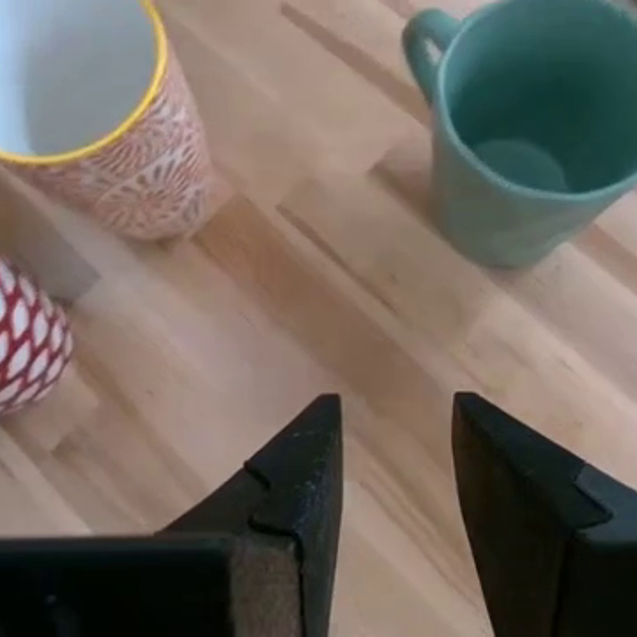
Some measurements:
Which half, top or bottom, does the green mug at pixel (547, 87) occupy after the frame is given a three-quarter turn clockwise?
top

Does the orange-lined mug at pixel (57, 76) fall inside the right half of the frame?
no

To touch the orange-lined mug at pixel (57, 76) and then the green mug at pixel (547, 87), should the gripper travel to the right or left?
right

